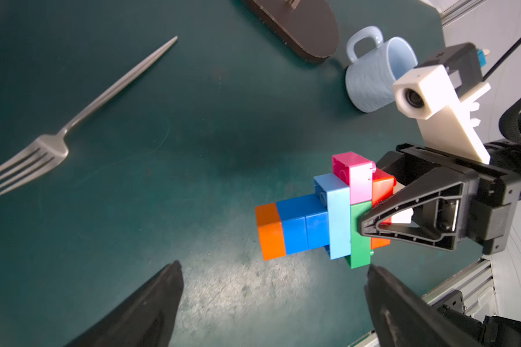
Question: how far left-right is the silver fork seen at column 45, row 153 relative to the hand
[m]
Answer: It's 0.220 metres to the left.

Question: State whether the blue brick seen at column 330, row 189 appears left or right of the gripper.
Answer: right

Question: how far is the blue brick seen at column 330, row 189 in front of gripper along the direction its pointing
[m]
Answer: Looks like 0.078 metres.

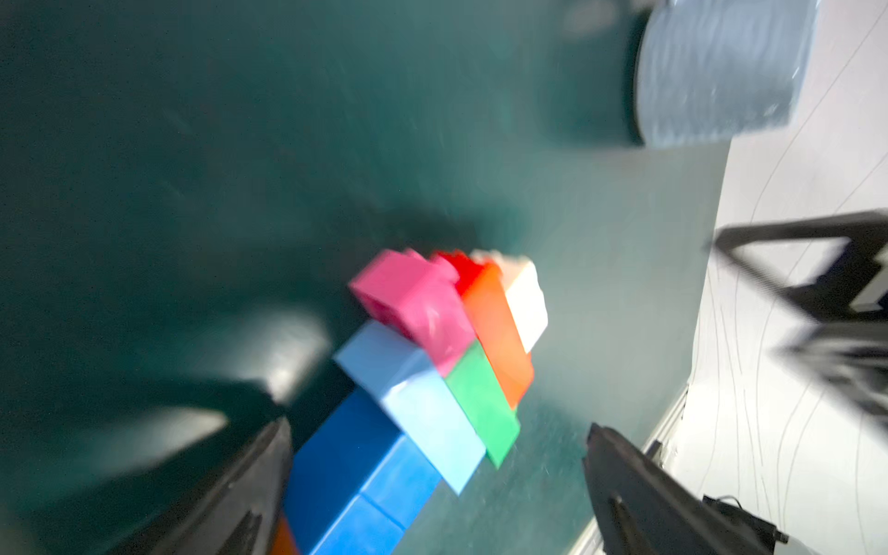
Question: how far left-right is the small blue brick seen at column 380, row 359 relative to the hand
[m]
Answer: It's 0.019 metres to the left.

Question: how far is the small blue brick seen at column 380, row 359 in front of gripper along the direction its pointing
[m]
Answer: Looks like 0.013 metres.

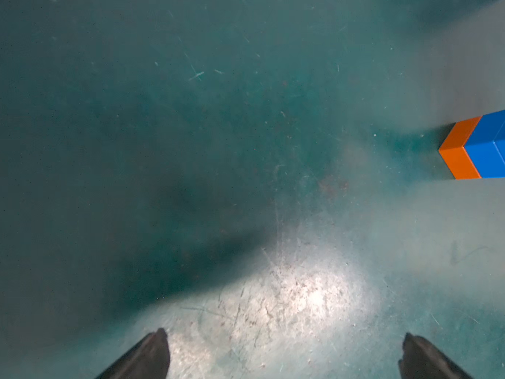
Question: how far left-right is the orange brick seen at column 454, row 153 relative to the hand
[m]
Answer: It's 0.123 metres to the right.

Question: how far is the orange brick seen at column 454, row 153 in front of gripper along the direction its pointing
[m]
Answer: Looks like 0.116 metres.

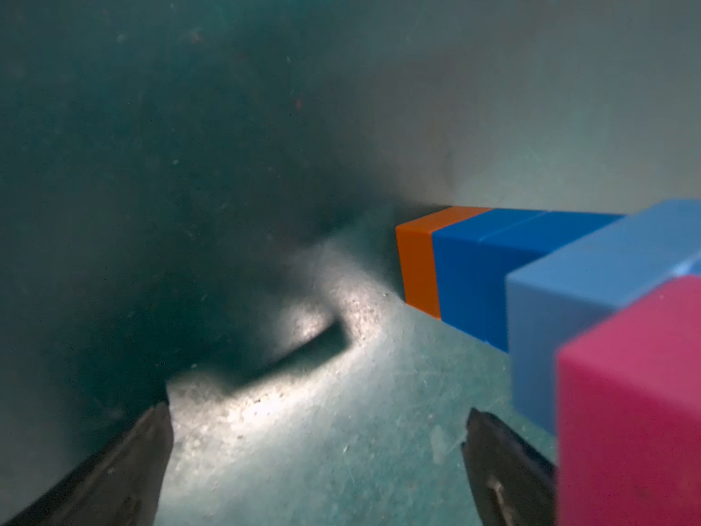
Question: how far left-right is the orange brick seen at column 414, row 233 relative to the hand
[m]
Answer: It's 0.033 metres to the right.

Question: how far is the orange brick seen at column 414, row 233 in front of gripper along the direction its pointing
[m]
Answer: Looks like 0.038 metres.

